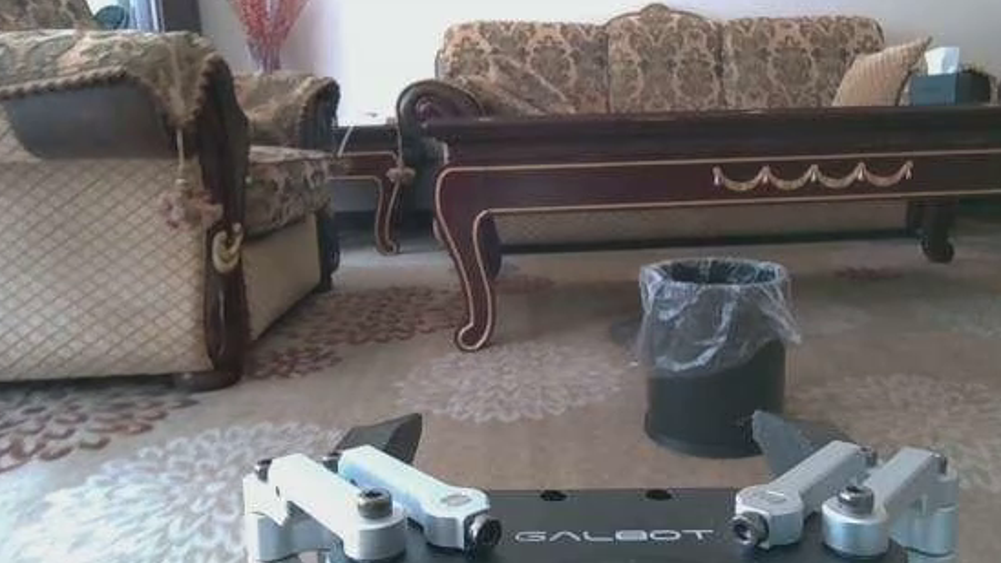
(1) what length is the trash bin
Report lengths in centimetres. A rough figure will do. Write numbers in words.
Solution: thirty-three centimetres
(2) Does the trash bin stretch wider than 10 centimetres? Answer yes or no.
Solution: yes
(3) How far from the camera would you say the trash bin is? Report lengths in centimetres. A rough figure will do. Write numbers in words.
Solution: one hundred four centimetres
